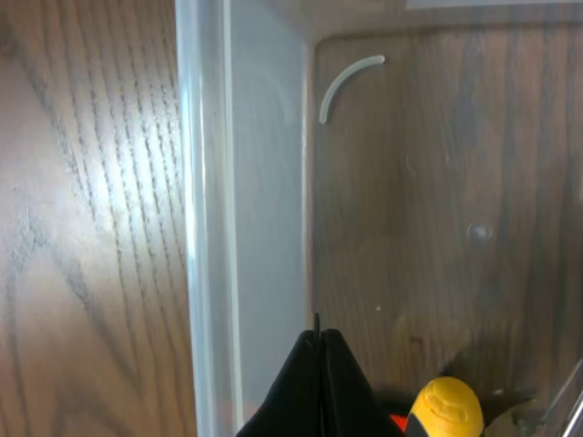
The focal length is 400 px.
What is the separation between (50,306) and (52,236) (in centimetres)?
4.1

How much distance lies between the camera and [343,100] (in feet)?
0.59

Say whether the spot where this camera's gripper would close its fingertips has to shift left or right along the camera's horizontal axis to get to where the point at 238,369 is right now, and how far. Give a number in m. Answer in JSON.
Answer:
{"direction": "left", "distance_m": 0.034}

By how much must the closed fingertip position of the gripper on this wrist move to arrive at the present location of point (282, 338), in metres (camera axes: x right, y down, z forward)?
(-0.011, 0.028, 0.112)

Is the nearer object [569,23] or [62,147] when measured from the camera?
[569,23]

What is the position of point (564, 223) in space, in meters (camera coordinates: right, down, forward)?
(0.125, 0.003, 0.171)

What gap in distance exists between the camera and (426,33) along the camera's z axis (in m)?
0.17

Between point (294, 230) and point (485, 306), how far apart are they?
10.0 cm

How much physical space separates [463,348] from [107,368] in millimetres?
193

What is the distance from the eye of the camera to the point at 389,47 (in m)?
0.17

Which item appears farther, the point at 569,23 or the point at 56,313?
the point at 56,313

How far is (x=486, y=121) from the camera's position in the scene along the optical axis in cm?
17.0

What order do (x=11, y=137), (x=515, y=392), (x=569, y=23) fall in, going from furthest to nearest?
(x=11, y=137) > (x=515, y=392) > (x=569, y=23)

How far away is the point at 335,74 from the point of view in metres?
0.18

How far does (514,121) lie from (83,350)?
0.25m

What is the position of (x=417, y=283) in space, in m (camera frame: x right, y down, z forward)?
(0.061, 0.032, 0.188)

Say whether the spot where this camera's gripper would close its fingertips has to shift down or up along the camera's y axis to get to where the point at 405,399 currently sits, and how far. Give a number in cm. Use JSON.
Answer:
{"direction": "down", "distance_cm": 5.9}

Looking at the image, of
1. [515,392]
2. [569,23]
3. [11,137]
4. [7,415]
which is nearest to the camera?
[569,23]

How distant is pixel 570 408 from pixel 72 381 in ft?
0.88

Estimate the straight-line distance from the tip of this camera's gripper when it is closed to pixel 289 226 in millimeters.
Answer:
105

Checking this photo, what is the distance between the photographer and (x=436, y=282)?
18.6 cm

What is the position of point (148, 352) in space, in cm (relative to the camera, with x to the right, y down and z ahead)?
(-7.8, 7.4, 22.2)

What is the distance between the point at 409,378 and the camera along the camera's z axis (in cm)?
19.7

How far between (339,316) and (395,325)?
0.03m

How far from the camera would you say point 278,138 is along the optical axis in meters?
0.19

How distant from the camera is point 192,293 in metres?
0.21
